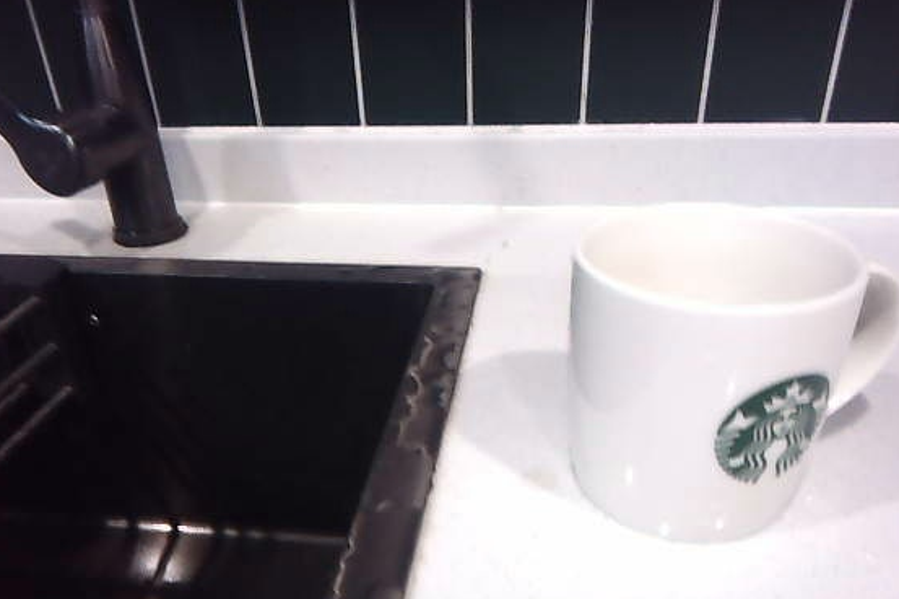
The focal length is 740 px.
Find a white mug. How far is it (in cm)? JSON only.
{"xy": [729, 324], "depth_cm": 20.0}
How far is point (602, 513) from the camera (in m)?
0.265
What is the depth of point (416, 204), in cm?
54.0
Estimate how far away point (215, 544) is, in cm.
53.7
